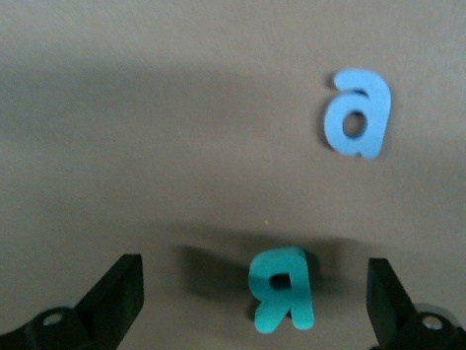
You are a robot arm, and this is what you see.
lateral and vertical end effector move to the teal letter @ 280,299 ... Right: 1cm; down: 1cm.
